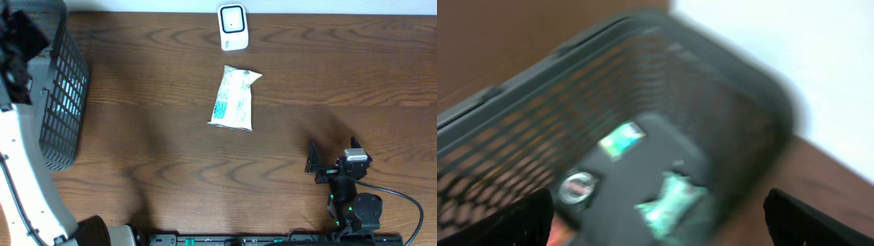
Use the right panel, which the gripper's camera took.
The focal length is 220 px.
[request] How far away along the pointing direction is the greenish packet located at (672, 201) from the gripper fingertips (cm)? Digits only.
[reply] 24.0
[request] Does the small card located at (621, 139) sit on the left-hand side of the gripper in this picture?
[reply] yep
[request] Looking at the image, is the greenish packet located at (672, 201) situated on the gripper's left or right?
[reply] right
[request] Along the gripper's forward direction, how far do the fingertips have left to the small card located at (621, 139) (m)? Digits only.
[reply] 0.344
